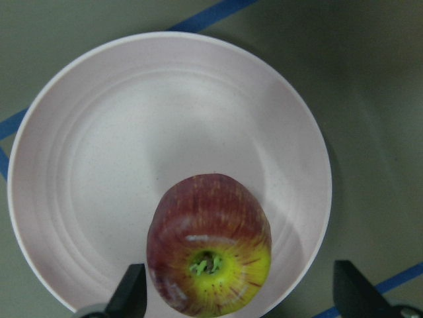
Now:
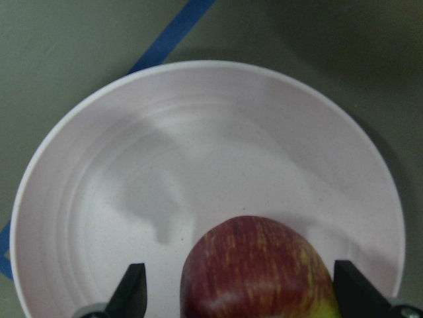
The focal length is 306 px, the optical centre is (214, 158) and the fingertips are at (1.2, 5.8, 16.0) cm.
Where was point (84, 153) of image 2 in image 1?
[105, 80]
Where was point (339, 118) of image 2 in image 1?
[309, 124]
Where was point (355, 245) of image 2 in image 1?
[289, 228]
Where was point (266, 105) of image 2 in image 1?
[261, 97]
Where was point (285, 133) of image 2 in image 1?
[266, 124]
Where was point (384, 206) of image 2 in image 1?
[319, 203]
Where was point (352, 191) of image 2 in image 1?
[300, 185]
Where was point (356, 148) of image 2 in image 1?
[314, 152]
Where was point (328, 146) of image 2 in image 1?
[294, 144]
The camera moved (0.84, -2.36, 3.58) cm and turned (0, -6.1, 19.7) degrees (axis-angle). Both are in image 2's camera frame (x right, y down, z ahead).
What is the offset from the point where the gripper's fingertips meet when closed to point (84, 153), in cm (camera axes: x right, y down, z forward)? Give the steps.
Match in image 1: (105, 80)
Lens distortion: small
Without the rotation = (105, 80) rotated by (0, 6.1, -19.7) degrees = (121, 117)
Disparity in x = 121 − 84 = 37 px
Pixels from centre = 121 − 214 = -93 px
Depth = (focal length × move right − pixels from centre × move ahead) ÷ disparity = (306 × 0.84 − (-93) × 3.58) ÷ 37 = (257.04 − (-332.94)) ÷ 37 = 589.98 ÷ 37 = 15.9 cm
Right of the camera = (x − centre x) × depth ÷ focal length = (84 − 214) × 15.9 ÷ 306 = -6.8 cm
Down from the camera = (y − centre y) × depth ÷ focal length = (153 − 158) × 15.9 ÷ 306 = -0.3 cm
Offset = (right, down, depth) − fingertips = (-6.8, -0.3, 15.9) − (1.2, 5.8, 16.0) = (-8.0, -6.1, -0.1) cm
Would closing now pinch that exact spot? no
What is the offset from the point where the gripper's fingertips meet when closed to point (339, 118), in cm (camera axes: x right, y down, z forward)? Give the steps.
Match in image 1: (309, 124)
Lens distortion: small
Without the rotation = (309, 124) rotated by (0, 6.1, -19.7) degrees = (327, 86)
Disparity in y = 86 − 118 = -32 px
Pixels from centre = 86 − 158 = -72 px
Depth = (focal length × move down − pixels from centre × move ahead) ÷ disparity = (306 × (-2.36) − (-72) × 3.58) ÷ (-32) = (-722.16 − (-257.76)) ÷ (-32) = -464.4 ÷ (-32) = 14.5 cm
Right of the camera = (x − centre x) × depth ÷ focal length = (339 − 214) × 14.5 ÷ 306 = 5.9 cm
Down from the camera = (y − centre y) × depth ÷ focal length = (118 − 158) × 14.5 ÷ 306 = -1.9 cm
Offset = (right, down, depth) − fingertips = (5.9, -1.9, 14.5) − (1.2, 5.8, 16.0) = (4.7, -7.7, -1.5) cm
Would closing now pinch that exact spot? no
